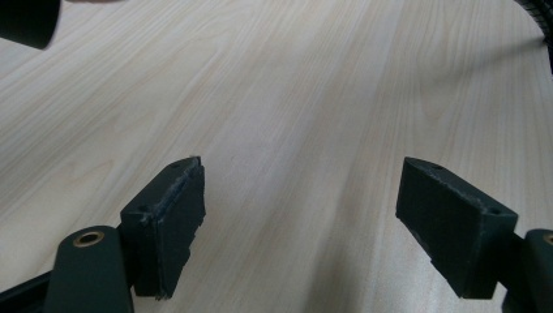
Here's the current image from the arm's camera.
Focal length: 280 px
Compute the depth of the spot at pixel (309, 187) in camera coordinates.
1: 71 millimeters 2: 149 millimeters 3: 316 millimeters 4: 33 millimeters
2
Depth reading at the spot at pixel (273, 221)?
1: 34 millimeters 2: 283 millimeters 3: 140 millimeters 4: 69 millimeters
3
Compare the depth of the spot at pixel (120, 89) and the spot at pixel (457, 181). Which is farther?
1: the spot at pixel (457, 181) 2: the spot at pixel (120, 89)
2
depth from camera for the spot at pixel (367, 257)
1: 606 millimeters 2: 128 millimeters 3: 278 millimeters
2
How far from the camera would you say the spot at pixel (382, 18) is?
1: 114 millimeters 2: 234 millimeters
2
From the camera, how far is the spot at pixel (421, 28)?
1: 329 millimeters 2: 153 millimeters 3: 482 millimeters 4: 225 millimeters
4
